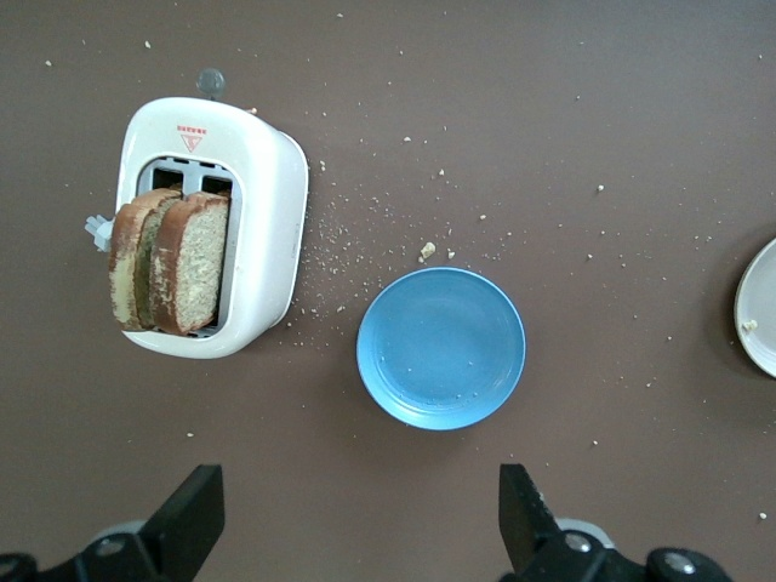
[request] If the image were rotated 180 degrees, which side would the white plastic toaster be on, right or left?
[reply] right
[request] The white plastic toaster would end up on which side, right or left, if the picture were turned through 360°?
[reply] left
